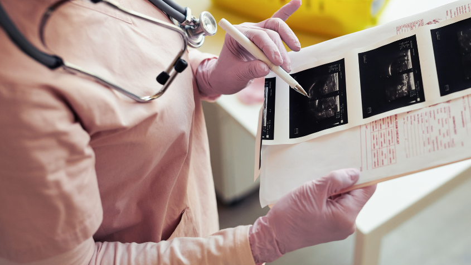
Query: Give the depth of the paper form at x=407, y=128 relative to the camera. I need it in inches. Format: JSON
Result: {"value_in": 26.5}
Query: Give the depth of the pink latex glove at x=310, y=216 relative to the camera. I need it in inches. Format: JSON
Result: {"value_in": 27.4}
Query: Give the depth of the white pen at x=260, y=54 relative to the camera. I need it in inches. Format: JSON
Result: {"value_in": 30.2}
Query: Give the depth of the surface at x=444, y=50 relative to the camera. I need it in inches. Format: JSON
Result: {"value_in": 27.7}
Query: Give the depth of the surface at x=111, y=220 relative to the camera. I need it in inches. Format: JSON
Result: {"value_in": 28.8}
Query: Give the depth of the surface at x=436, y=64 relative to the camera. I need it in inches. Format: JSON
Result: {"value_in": 27.6}
